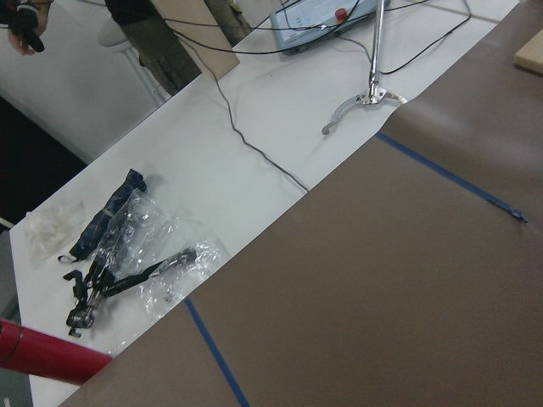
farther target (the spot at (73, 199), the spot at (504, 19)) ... The spot at (73, 199)
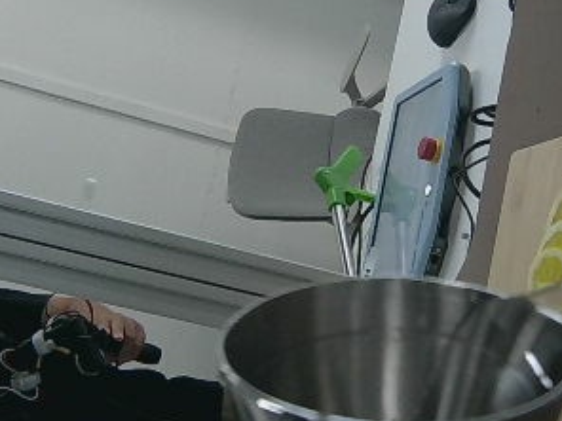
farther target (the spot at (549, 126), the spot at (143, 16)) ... The spot at (143, 16)
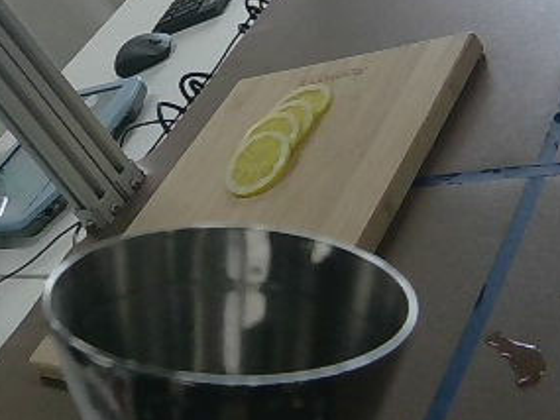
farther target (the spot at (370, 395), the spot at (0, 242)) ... The spot at (0, 242)
